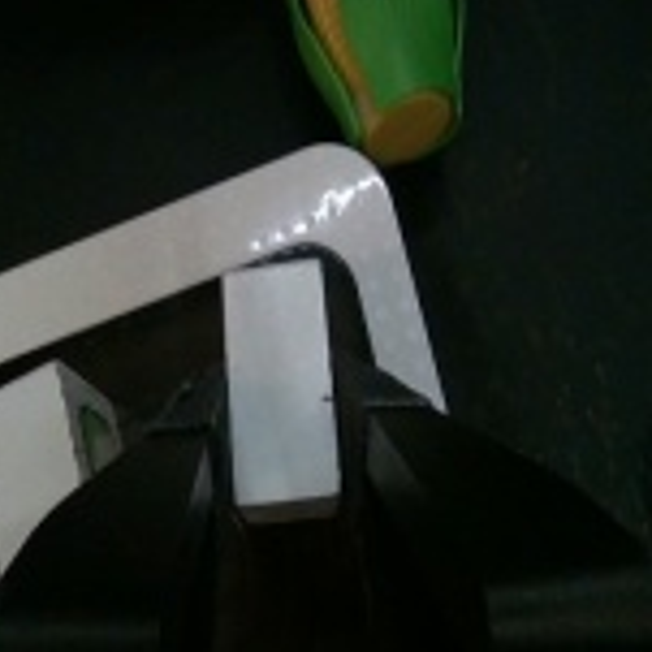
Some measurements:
Prompt: Order the spot at <110, 515> and the spot at <485, 183> by distance to the camera: which is closest?
A: the spot at <485, 183> B: the spot at <110, 515>
Response: B

Prompt: From the camera, how far is the spot at <6, 218>?
A: 18 inches B: 8 inches
Response: B

Prompt: How far does the spot at <179, 49> lie from the point of view of this shot?
A: 2 inches B: 19 inches C: 9 inches D: 4 inches
Response: C

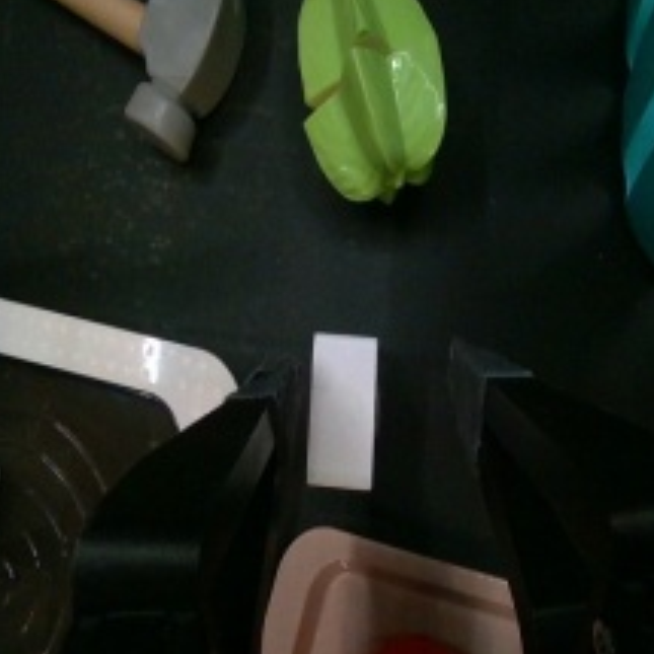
Prompt: From the camera, how far is the spot at <555, 615>? Round it.
Response: 4 inches

Prompt: How far does the white tray @ <53, 384> lie from the point of view of this shot?
A: 4 inches B: 7 inches
Response: B

